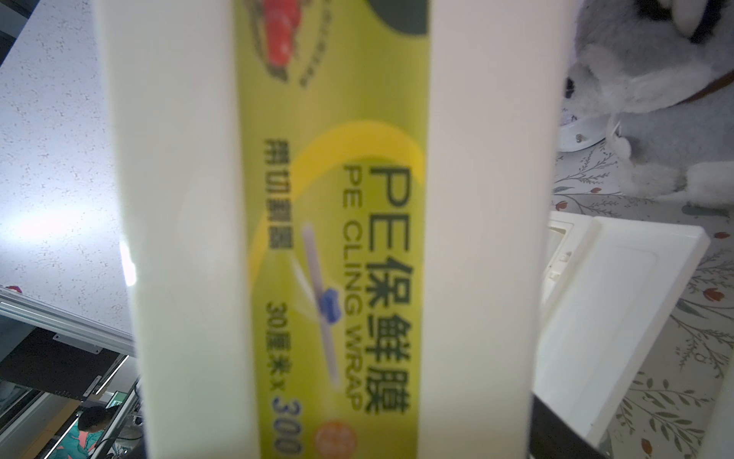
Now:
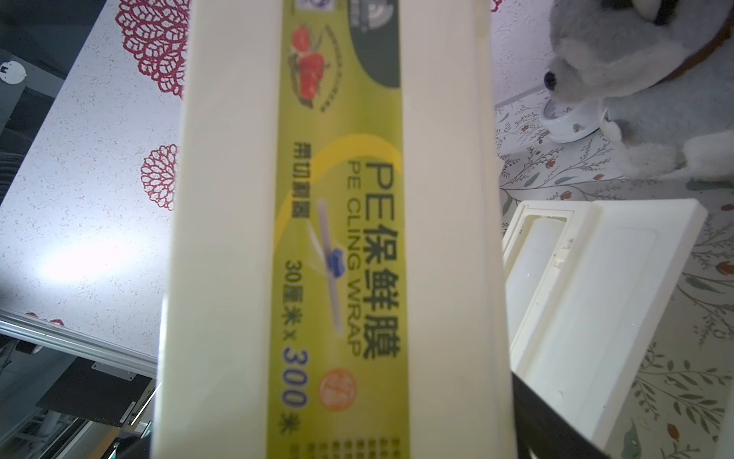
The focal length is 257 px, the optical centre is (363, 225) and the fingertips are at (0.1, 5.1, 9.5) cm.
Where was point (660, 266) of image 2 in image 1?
[658, 290]
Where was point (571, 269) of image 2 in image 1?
[566, 282]
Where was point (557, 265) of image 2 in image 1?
[553, 277]
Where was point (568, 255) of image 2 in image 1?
[565, 268]
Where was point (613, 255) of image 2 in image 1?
[610, 273]
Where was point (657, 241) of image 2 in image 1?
[657, 266]
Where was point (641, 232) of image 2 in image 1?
[641, 254]
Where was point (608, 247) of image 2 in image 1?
[605, 265]
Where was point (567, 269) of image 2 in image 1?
[562, 283]
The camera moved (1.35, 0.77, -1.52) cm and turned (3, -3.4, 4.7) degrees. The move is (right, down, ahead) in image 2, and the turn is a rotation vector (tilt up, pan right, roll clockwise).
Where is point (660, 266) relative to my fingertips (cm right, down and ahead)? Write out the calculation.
In image 1: (658, 290)
Lens distortion: small
Without the rotation = (658, 290) rotated by (-3, 3.4, -4.7) degrees = (706, 283)
Disparity in x = 706 − 660 = 46 px
Pixels from centre = 706 − 363 = 343 px
Depth = (focal length × move right − pixels from centre × move ahead) ÷ disparity = (257 × 1.35 − 343 × (-1.52)) ÷ 46 = (346.95 − (-521.36)) ÷ 46 = 868.31 ÷ 46 = 18.9 cm
Right of the camera = (x − centre x) × depth ÷ focal length = (660 − 363) × 18.9 ÷ 257 = 21.8 cm
Down from the camera = (y − centre y) × depth ÷ focal length = (266 − 225) × 18.9 ÷ 257 = 3.0 cm
Offset = (right, down, depth) − fingertips = (21.8, 3.0, 18.9) − (0.1, 5.1, 9.5) = (21.7, -2.1, 9.4) cm
Between the fingers? no
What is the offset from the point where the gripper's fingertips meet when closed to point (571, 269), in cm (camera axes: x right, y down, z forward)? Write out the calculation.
In image 1: (566, 282)
Lens distortion: small
Without the rotation = (566, 282) rotated by (-3, 3.4, -4.7) degrees = (600, 281)
Disparity in x = 600 − 571 = 29 px
Pixels from centre = 600 − 363 = 237 px
Depth = (focal length × move right − pixels from centre × move ahead) ÷ disparity = (257 × 1.35 − 237 × (-1.52)) ÷ 29 = (346.95 − (-360.24)) ÷ 29 = 707.19 ÷ 29 = 24.4 cm
Right of the camera ≈ 19.8 cm
Down from the camera ≈ 3.9 cm
Offset = (right, down, depth) − fingertips = (19.8, 3.9, 24.4) − (0.1, 5.1, 9.5) = (19.7, -1.2, 14.9) cm
Between the fingers? no
